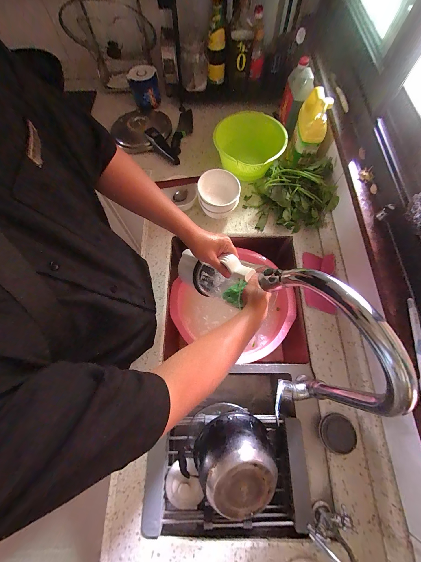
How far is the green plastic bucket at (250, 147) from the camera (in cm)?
75.7
